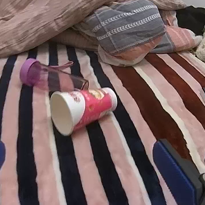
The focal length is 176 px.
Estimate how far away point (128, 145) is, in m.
0.32
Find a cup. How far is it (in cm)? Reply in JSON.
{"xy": [83, 109], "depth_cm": 30.8}
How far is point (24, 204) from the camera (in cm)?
21.7
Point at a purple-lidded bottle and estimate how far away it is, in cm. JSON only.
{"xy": [48, 75], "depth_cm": 42.4}
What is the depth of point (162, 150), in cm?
9.4
